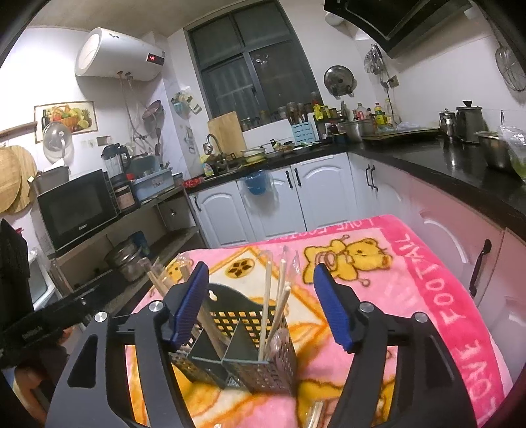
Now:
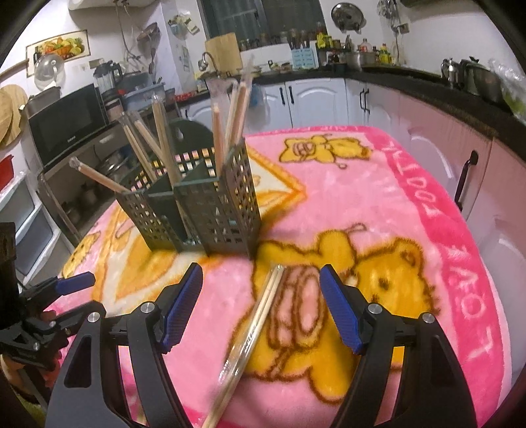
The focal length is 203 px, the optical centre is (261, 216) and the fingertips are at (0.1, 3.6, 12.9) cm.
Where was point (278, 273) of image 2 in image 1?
[318, 407]
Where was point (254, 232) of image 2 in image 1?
[294, 373]
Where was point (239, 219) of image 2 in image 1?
[285, 378]
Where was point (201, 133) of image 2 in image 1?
[235, 298]
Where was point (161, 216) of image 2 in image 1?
[206, 369]
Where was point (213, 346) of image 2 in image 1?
out of view
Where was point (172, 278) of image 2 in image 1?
[220, 412]
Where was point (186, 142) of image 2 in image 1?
[220, 303]
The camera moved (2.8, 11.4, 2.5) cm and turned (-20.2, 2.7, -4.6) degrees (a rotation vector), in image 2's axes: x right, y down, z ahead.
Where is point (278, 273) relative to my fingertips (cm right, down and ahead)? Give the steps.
In image 1: (318, 407)
Lens distortion: too large to triangulate
Depth by eye ≈ 21.1 cm
Right of the camera ≈ 1.9 cm
Down from the camera ≈ 6.1 cm
Offset = (right, down, depth) − fingertips = (1.9, 6.1, 21.1) − (0.1, 3.6, 12.9) = (1.8, 2.5, 8.2) cm
Would closing now pinch that exact spot? no
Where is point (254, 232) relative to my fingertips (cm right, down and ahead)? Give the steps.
In image 1: (294, 373)
Lens distortion: too large to triangulate
Depth by eye ≈ 25.3 cm
Right of the camera = (x − centre x) × depth ÷ focal length = (254 − 261) × 25.3 ÷ 203 = -0.9 cm
Down from the camera = (y − centre y) × depth ÷ focal length = (232 − 216) × 25.3 ÷ 203 = 2.0 cm
Offset = (right, down, depth) − fingertips = (-0.9, 2.0, 25.3) − (0.1, 3.6, 12.9) = (-1.0, -1.6, 12.4) cm
Would closing now pinch that exact spot? no
